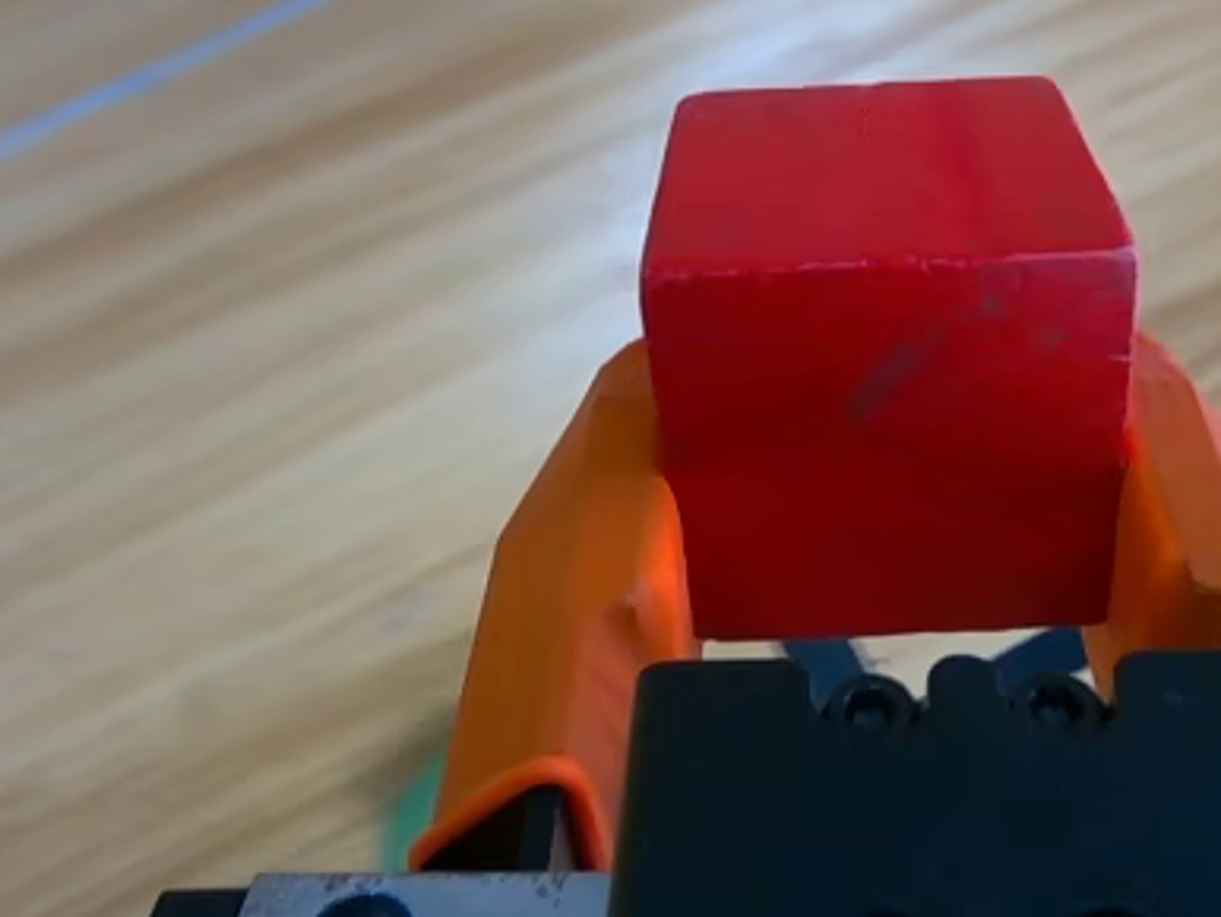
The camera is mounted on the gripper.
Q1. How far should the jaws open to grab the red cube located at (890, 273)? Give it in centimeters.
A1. 4.0

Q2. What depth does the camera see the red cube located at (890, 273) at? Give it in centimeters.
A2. 10.1

